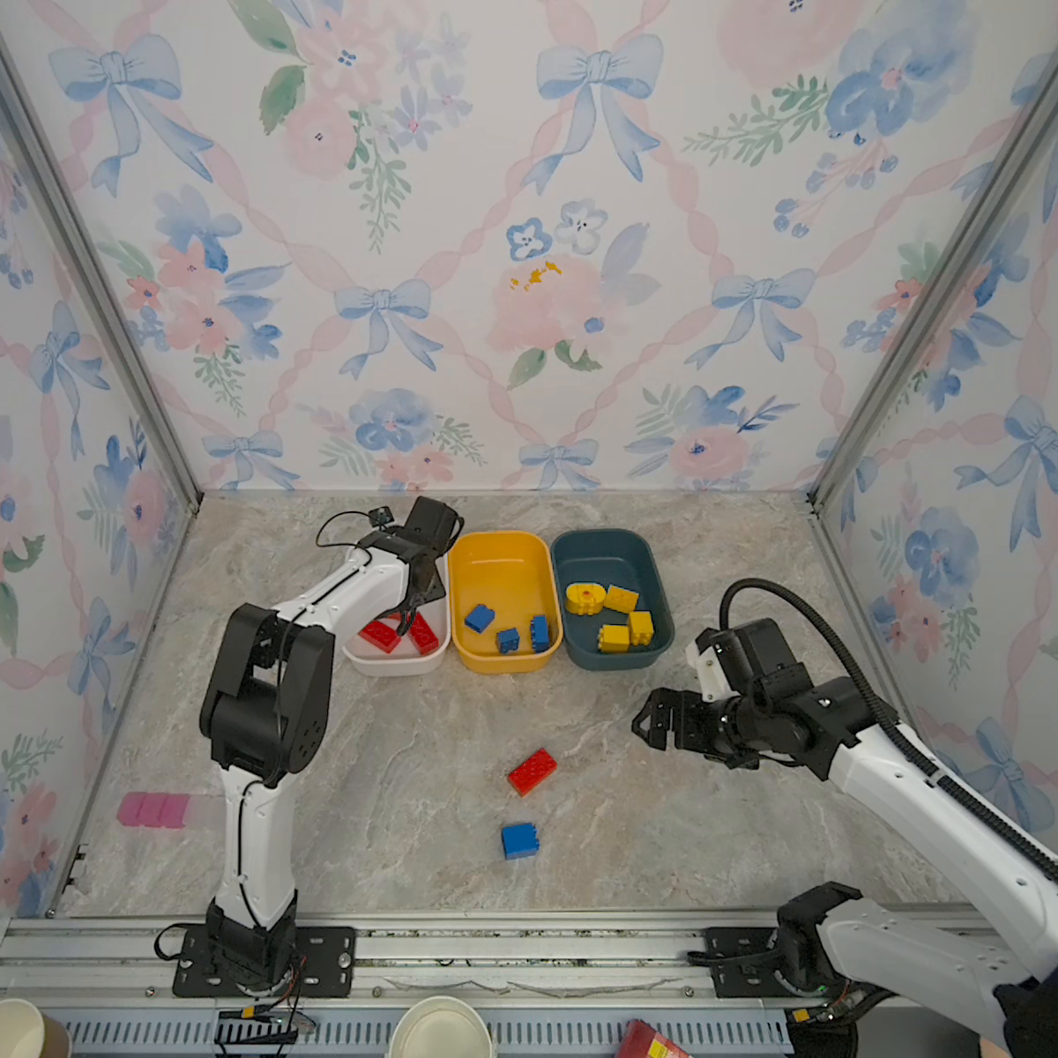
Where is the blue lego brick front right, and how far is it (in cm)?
(482, 615), 104.8 cm
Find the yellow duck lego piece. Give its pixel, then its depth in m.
(583, 598), 1.045 m
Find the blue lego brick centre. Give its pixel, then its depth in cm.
(522, 839), 84.3 cm
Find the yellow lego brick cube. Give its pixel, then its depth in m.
(612, 637), 1.010 m
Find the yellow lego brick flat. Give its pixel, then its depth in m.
(624, 599), 1.059 m
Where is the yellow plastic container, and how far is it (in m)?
(505, 602), 1.067 m
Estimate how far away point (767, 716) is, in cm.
60.6
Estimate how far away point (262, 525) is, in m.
1.189
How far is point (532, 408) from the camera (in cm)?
112.7
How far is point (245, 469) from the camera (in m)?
1.228
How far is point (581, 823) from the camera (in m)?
0.858
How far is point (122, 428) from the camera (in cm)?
104.9
